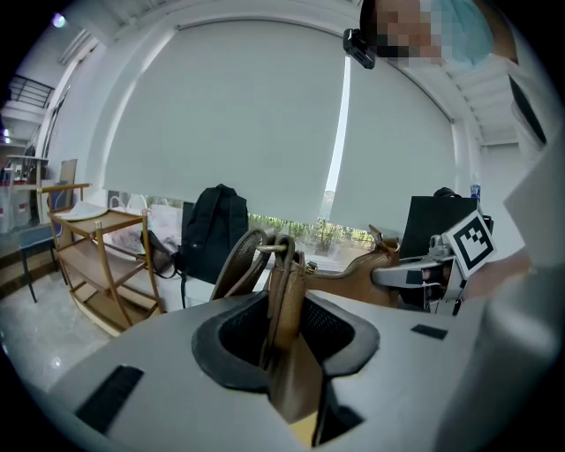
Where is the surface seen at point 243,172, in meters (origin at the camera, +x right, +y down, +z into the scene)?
(-0.221, -0.292, 0.684)

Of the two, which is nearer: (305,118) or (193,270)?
(193,270)

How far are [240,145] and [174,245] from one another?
0.721 meters

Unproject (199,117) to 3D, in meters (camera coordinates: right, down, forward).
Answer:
(-0.499, -0.640, 0.578)

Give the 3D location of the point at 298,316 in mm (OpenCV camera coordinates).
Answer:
(12, 71, 91)

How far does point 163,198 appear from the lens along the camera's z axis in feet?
2.094

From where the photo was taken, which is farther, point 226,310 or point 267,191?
point 267,191

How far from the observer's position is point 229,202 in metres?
0.634

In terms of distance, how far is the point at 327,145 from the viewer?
703 mm

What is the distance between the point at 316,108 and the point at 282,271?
0.956 m

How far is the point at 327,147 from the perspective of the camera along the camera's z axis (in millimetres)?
707

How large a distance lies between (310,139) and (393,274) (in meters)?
0.782

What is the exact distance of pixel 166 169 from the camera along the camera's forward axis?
1.996 feet

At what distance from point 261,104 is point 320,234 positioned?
1.150m

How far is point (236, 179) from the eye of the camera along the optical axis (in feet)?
2.250

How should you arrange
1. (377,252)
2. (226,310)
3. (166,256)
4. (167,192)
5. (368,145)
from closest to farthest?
1. (226,310)
2. (377,252)
3. (166,256)
4. (167,192)
5. (368,145)

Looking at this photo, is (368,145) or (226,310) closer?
(226,310)

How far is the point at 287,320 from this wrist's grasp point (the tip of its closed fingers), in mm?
29

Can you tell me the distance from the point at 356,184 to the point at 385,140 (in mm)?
436

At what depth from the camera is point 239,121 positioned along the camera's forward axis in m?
0.620

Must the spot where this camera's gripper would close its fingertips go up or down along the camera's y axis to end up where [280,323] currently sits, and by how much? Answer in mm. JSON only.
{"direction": "down", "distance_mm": 21}

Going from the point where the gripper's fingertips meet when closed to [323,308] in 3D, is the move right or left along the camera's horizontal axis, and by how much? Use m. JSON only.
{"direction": "right", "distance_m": 0.018}

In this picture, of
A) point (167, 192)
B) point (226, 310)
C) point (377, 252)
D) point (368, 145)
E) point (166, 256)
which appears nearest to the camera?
point (226, 310)

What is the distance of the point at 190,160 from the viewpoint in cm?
62.5

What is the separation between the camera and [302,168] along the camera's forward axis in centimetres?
71.9

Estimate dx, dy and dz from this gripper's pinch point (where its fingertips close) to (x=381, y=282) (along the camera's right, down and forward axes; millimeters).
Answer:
(136, 31, 50)

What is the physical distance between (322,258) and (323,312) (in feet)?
4.048
